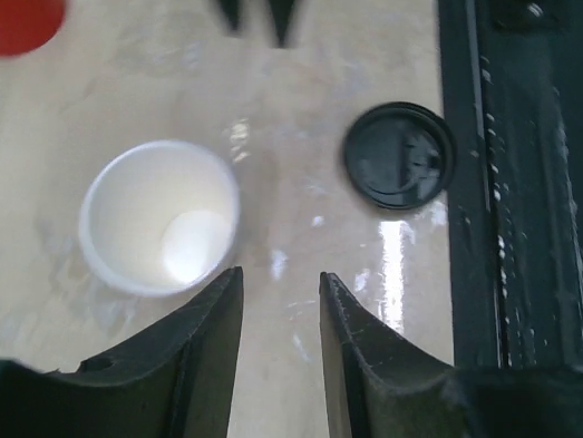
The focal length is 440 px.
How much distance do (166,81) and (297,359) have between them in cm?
26.5

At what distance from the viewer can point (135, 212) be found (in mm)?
277

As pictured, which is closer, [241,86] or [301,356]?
[301,356]

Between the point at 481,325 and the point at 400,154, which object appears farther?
the point at 400,154

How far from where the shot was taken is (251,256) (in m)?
0.352

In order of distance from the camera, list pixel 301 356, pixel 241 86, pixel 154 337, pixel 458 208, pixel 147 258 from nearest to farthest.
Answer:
pixel 154 337, pixel 147 258, pixel 301 356, pixel 458 208, pixel 241 86

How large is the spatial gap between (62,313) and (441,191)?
31.9cm

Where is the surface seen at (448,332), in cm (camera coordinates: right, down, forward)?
(12.3, 8.9, 33.6)

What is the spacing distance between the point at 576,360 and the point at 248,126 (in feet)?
1.060

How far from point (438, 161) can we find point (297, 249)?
0.141 m

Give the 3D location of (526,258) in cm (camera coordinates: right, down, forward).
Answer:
(19.1, 3.2, 34.5)

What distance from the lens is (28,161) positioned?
37.6cm

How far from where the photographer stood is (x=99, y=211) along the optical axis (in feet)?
0.816

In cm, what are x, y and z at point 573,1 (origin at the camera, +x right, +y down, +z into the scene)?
(26.8, -20.6, 39.7)

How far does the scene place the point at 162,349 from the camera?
8.3cm

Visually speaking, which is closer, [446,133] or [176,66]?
[446,133]

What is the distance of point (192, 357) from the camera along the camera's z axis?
0.080m

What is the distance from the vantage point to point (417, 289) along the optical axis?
34.4cm

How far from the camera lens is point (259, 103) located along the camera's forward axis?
0.385m

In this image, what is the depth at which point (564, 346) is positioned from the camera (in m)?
0.327

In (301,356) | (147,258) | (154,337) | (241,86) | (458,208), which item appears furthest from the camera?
(241,86)

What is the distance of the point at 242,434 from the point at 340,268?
0.470 ft

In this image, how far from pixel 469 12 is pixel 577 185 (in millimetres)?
190
